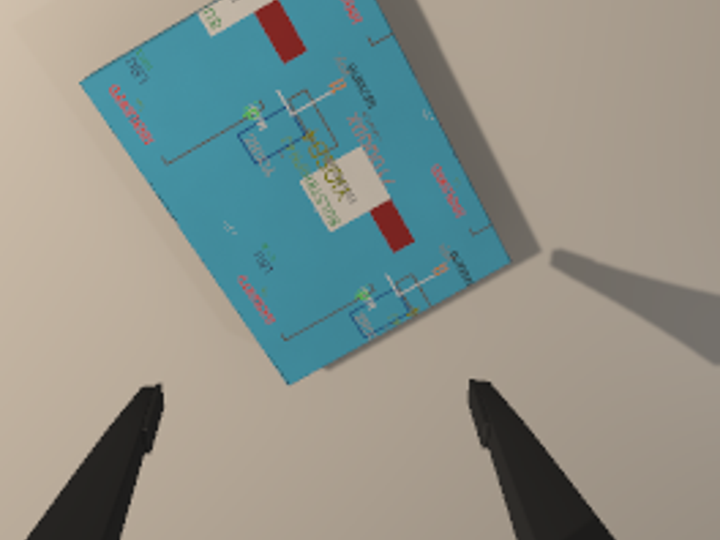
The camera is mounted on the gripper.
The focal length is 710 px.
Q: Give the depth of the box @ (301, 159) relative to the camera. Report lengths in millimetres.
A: 310 millimetres.
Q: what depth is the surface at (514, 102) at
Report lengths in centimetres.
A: 34.4 centimetres.
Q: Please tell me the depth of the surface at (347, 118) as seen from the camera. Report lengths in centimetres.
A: 30.6 centimetres.
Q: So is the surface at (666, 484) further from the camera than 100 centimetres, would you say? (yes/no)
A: No.
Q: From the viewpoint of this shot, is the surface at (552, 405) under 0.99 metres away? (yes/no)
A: Yes.
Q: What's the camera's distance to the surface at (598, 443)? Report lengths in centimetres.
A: 44.2 centimetres.
